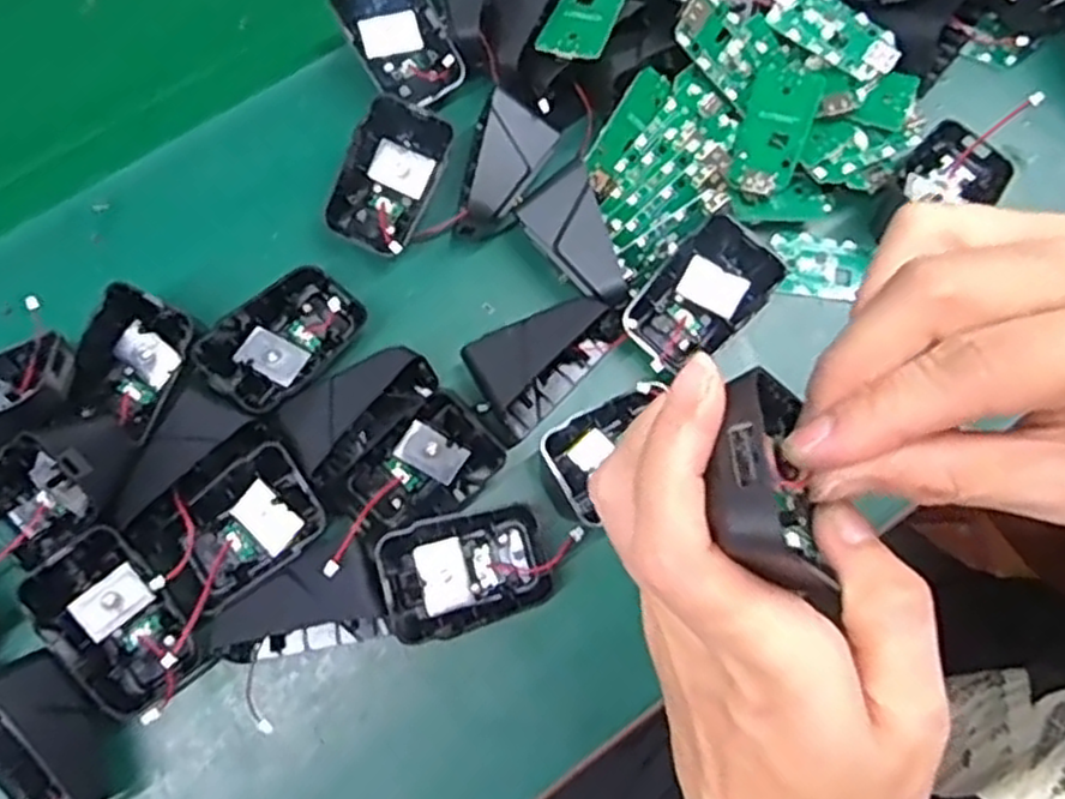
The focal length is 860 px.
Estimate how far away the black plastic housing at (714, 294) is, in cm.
39.1
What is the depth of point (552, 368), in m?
0.36
